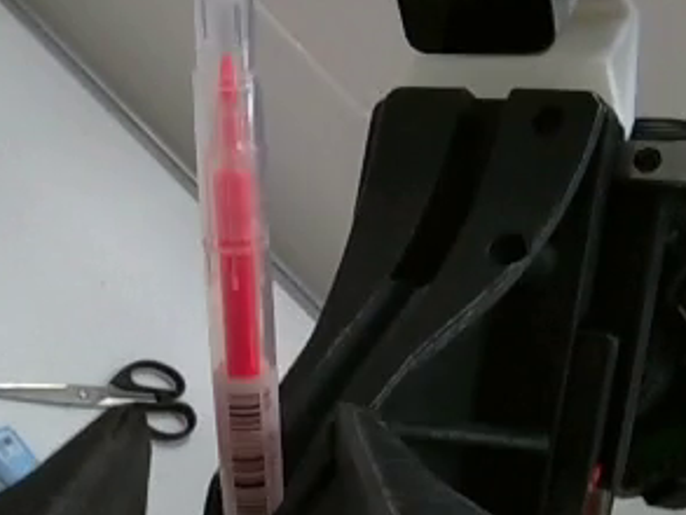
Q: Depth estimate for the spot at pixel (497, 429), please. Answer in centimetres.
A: 19.4
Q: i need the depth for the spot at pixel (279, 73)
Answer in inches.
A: 33.4
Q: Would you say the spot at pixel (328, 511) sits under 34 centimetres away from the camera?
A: yes
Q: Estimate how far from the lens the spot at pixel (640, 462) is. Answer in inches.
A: 12.2
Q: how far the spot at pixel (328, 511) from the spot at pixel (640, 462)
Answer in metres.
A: 0.192
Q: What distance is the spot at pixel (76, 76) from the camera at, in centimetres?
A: 83.4
